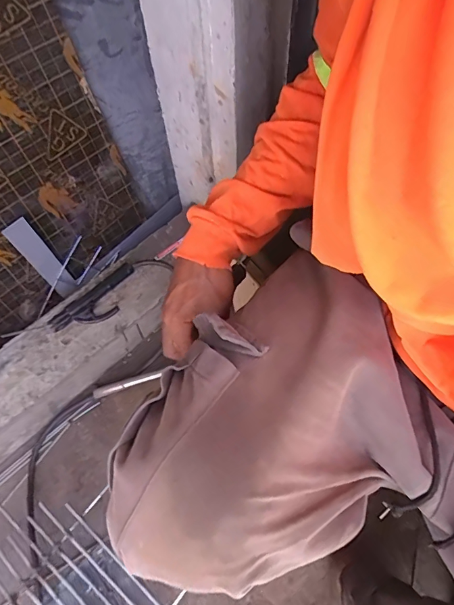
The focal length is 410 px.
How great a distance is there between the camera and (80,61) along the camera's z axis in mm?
726

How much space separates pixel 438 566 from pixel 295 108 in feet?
2.560

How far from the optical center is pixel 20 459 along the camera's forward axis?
781mm

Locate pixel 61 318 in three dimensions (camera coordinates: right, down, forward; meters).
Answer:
(-0.324, 0.031, 0.799)

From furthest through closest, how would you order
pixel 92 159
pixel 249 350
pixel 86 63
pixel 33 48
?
pixel 92 159 → pixel 86 63 → pixel 33 48 → pixel 249 350

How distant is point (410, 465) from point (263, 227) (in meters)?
0.258

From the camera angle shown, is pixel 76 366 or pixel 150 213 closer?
pixel 76 366

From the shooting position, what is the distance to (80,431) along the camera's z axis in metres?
0.804

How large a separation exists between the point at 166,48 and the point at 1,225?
1.436 ft

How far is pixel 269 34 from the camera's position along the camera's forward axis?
20.77 inches

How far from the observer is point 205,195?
869 millimetres

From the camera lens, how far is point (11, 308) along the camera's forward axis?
868mm

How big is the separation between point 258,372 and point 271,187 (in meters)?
0.214

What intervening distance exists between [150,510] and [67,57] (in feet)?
2.489

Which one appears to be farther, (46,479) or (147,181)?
(147,181)

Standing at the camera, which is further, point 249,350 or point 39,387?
point 39,387

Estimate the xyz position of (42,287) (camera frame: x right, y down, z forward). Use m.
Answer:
(-0.407, -0.033, 0.899)

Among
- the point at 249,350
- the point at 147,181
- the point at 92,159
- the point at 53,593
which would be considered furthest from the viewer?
the point at 147,181

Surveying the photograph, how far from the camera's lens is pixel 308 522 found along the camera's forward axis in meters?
0.254

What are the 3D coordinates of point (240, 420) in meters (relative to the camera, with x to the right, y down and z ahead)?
(0.008, 0.073, 0.251)

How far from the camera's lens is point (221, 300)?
416 mm

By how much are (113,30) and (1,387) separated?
2.260 ft

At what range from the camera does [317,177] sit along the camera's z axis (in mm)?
289
